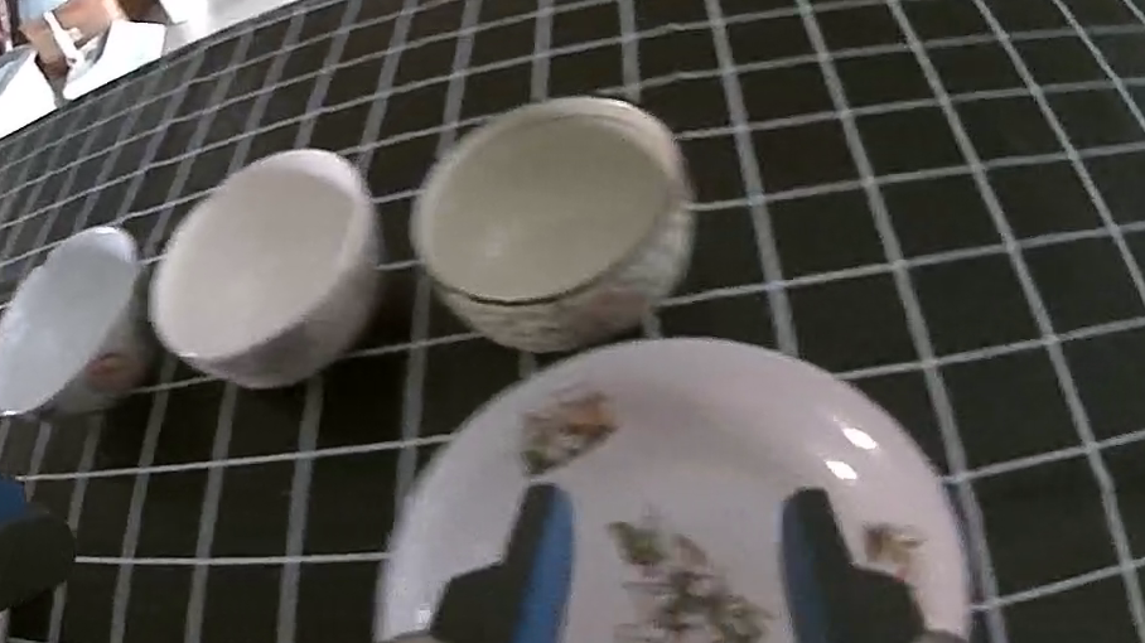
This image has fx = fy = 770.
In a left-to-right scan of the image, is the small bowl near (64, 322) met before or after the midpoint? Before.
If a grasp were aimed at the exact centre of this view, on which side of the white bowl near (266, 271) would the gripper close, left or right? Right.
